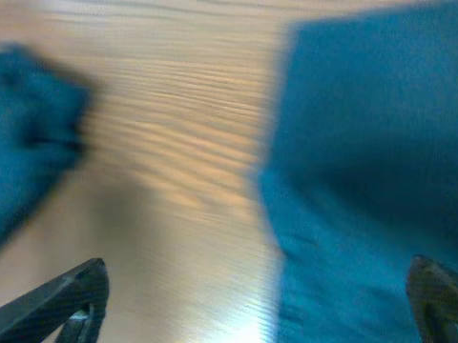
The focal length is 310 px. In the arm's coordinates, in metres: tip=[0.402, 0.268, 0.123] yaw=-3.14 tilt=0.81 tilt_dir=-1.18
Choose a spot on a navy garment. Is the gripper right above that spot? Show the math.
Navy garment: pixel (14, 122)
Spot straight below the gripper: (326, 275)
Error right in the image ≈ -0.294 m
Error up in the image ≈ 0.143 m
Image right, in the arm's axes = (cos(yaw), sin(yaw)) = (cos(-3.14), sin(-3.14)) = (-1.000, -0.002)
Image up, in the arm's axes = (-sin(yaw), cos(yaw)) = (0.002, -1.000)
Move = error right × image right + error up × image up = -0.294 × (-1.000, -0.002) + 0.143 × (0.002, -1.000) = (0.294, -0.142) m
Goal = tip + move = (0.402, 0.268) + (0.294, -0.142) = (0.696, 0.126) m
Distance to move = √(0.294² + (-0.142)²) = 0.326 m
Lined up (within 0.02 m)? 0.326 ≥ 0.02, so no
